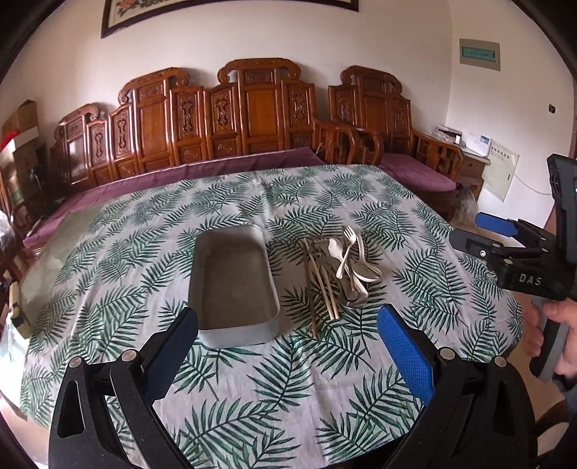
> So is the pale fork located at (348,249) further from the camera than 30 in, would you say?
no
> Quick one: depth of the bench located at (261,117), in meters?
1.214 m
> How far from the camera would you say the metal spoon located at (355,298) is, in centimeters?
33.9 cm
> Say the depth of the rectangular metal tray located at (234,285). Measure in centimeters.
36.2 cm
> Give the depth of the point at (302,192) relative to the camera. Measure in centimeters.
62.9 cm
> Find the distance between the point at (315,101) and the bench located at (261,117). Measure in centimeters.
37.3 cm
